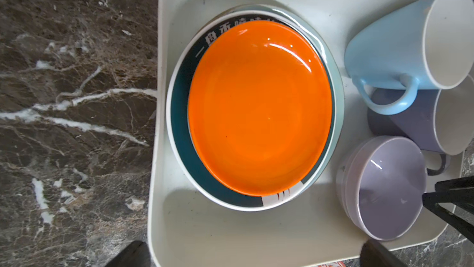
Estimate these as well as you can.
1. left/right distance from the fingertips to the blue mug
5.7 inches right.
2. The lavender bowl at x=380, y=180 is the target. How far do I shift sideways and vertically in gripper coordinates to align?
7.1 inches right; 4.0 inches down.
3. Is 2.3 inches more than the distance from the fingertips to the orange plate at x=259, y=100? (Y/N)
N.
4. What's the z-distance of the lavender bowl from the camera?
11.7 inches.
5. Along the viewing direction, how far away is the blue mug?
7.5 inches.
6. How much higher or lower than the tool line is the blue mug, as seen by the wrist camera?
2.5 inches up.
